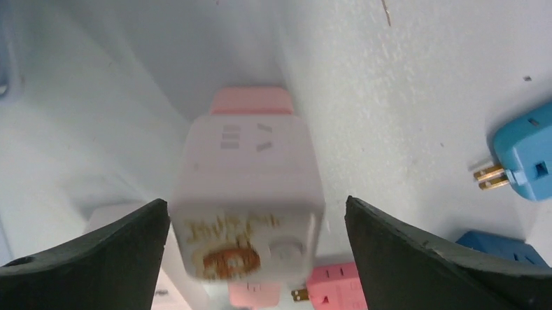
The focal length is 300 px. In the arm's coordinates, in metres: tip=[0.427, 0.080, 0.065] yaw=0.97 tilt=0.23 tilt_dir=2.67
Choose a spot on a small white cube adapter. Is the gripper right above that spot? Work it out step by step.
Small white cube adapter: pixel (248, 202)
Going straight down, the gripper lands at: (256, 203)
Error right in the picture ≈ -0.002 m
Error up in the picture ≈ 0.034 m
Picture right, in the arm's axes = (cos(yaw), sin(yaw)) = (cos(0.97), sin(0.97)) = (0.565, 0.825)
Picture up, in the arm's axes = (-sin(yaw), cos(yaw)) = (-0.825, 0.565)
Move = error right · picture right + error up · picture up = -0.002 · (0.565, 0.825) + 0.034 · (-0.825, 0.565) = (-0.029, 0.018) m
New position = tip + move = (0.427, 0.080) + (-0.029, 0.018) = (0.398, 0.098) m
Length of the move = √((-0.029)² + 0.018²) = 0.034 m
Lined up (within 0.02 m)? 0.034 ≥ 0.02, so no
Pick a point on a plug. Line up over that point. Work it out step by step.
Plug: pixel (522, 140)
Going straight down, the gripper lands at: (256, 203)
Error right in the picture ≈ 0.150 m
Error up in the picture ≈ 0.015 m
Picture right, in the arm's axes = (cos(yaw), sin(yaw)) = (cos(0.97), sin(0.97)) = (0.565, 0.825)
Picture up, in the arm's axes = (-sin(yaw), cos(yaw)) = (-0.825, 0.565)
Move = error right · picture right + error up · picture up = 0.150 · (0.565, 0.825) + 0.015 · (-0.825, 0.565) = (0.072, 0.132) m
New position = tip + move = (0.427, 0.080) + (0.072, 0.132) = (0.499, 0.212) m
Length of the move = √(0.072² + 0.132²) = 0.150 m
Lined up before moving (within 0.02 m)? 0.150 ≥ 0.02, so no
